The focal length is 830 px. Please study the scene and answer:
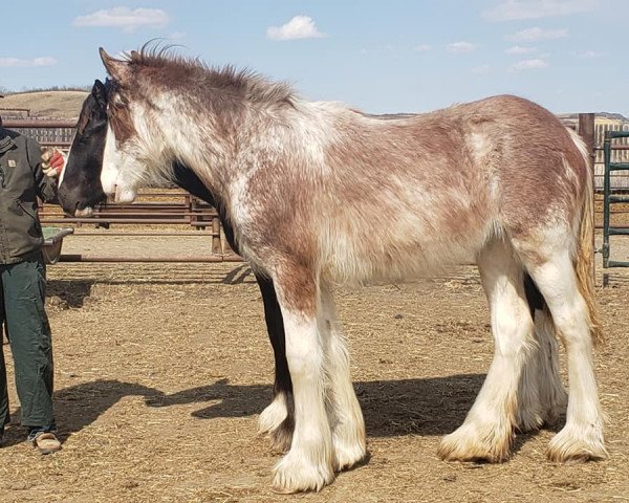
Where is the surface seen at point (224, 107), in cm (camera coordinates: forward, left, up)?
(432, 47, 75)

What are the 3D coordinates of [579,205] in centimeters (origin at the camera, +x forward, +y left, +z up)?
(443, -142, 24)

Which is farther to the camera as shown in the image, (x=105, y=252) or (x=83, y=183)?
(x=105, y=252)

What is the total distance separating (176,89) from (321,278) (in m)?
1.25

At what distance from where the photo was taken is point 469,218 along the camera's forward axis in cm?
425

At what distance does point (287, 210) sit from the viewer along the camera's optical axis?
409 centimetres

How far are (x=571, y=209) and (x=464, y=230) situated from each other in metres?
0.58

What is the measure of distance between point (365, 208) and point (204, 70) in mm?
1166

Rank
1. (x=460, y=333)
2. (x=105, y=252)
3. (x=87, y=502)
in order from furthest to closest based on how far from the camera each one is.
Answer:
(x=105, y=252)
(x=460, y=333)
(x=87, y=502)

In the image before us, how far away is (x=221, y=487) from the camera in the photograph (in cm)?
407

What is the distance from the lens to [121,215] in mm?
11375

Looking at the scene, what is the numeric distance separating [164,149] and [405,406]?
2377mm

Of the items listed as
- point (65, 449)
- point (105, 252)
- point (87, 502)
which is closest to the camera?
point (87, 502)

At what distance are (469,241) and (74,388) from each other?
10.9 ft

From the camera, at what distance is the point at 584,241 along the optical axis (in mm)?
4676

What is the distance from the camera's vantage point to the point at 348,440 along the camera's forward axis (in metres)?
4.38

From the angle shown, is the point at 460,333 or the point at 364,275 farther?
the point at 460,333

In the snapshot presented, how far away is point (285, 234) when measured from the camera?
4082 millimetres

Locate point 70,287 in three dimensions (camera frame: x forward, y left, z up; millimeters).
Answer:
(10102, 2973, -441)

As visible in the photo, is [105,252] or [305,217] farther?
[105,252]

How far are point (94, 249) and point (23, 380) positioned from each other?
9.04 meters

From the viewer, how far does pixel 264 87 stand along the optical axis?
4.39 metres

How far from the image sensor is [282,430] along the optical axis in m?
4.68
